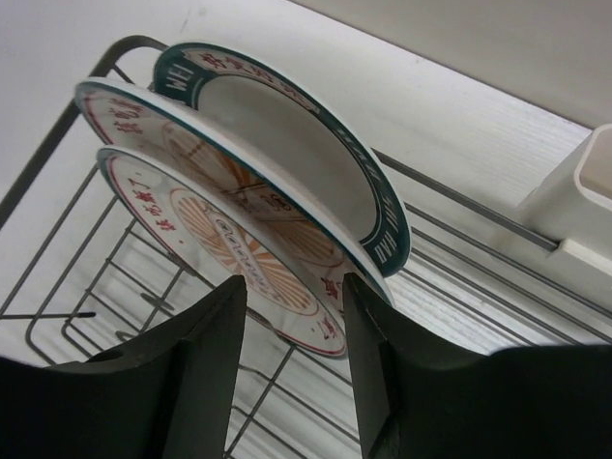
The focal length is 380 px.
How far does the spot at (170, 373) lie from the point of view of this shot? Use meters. 0.071 meters
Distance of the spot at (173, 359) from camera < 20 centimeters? yep
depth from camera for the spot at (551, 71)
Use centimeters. 27.0 centimeters
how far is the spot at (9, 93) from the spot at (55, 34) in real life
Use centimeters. 7.8 centimeters
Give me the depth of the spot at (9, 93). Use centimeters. 39.5 centimeters
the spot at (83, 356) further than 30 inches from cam nope
